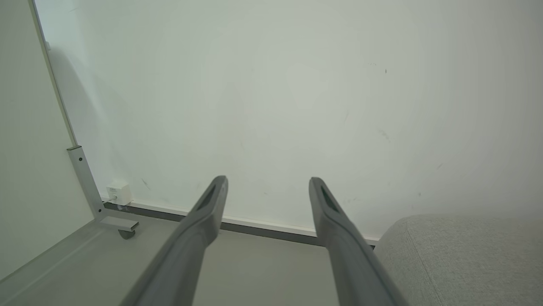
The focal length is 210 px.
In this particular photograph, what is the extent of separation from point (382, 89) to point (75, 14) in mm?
1022

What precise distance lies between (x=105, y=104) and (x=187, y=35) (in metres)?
0.453

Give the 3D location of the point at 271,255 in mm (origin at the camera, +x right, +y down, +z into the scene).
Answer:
(6, 308, 744)

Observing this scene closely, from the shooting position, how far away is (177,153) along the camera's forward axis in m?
0.782

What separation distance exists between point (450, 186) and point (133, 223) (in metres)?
1.081

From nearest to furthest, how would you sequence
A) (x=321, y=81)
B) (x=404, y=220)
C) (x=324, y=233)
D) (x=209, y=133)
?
(x=324, y=233)
(x=404, y=220)
(x=321, y=81)
(x=209, y=133)

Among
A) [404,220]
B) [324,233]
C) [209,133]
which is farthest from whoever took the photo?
[209,133]

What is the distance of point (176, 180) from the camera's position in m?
0.836

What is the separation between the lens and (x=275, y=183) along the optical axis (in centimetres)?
71.9

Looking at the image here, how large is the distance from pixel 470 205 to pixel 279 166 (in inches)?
22.57

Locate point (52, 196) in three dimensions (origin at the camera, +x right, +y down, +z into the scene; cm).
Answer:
(-72.9, 8.8, 66.4)

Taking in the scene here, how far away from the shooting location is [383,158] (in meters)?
0.590

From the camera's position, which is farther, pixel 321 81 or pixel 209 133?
pixel 209 133

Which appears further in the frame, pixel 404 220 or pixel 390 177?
pixel 390 177

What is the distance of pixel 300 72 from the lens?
22.09 inches

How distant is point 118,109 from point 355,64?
0.836 meters

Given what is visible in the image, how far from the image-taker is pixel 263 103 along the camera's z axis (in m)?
0.621

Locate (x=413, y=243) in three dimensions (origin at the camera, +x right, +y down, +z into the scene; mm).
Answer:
(244, 125, 342)

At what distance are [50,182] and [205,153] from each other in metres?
0.514

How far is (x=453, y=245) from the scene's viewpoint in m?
0.303

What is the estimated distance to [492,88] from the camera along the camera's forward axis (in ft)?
1.492

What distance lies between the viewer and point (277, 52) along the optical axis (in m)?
0.556

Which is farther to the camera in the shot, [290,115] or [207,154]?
[207,154]
